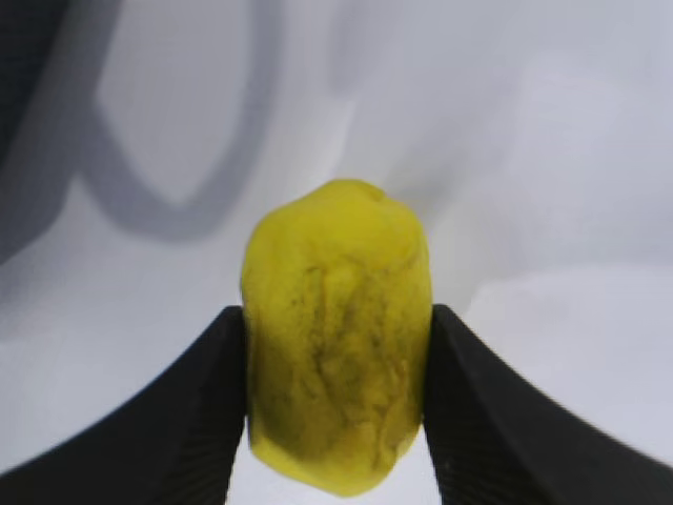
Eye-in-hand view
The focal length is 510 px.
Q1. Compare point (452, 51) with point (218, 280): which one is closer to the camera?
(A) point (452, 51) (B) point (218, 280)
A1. A

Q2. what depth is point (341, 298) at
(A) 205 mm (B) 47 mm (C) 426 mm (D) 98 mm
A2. D

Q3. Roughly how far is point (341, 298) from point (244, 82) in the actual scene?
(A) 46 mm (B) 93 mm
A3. B

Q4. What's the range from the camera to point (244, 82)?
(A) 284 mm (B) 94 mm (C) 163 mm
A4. C

